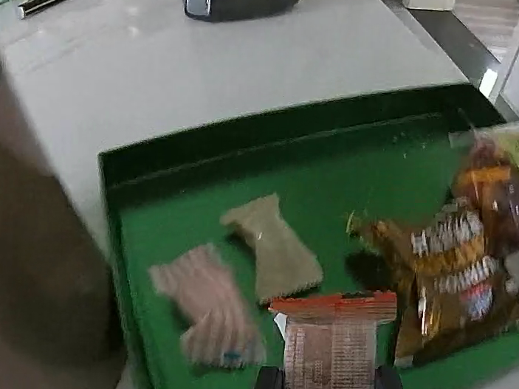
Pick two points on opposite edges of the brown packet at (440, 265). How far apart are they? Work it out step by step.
Physical size ~ 7.2 cm
Edge pixels: (427, 223), (466, 345)
Apparent size = sqrt((466 - 427)**2 + (345 - 223)**2) = 128 px
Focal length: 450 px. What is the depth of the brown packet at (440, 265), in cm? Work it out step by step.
Depth = focal length * physical size / apparent size = 450 * 7.2 / 128 = 25.3 cm
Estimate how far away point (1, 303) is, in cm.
12.8
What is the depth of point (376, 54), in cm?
41.5
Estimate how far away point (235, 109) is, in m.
0.350
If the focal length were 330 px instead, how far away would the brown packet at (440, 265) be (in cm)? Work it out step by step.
Depth = focal length * physical size / apparent size = 330 * 7.2 / 128 = 18.6 cm
